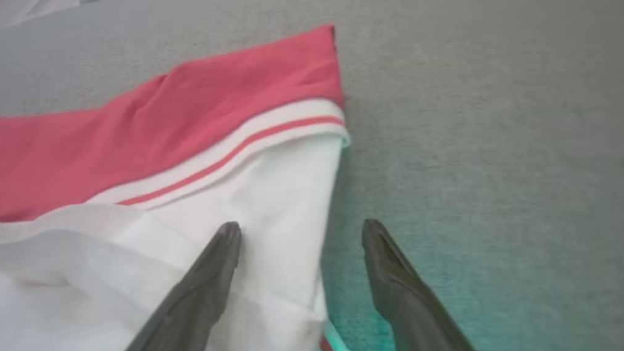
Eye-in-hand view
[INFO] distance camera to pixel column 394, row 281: 79 millimeters
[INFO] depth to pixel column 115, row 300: 96 millimeters
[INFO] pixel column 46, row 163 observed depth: 149 millimeters
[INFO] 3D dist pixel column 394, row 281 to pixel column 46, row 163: 179 millimeters
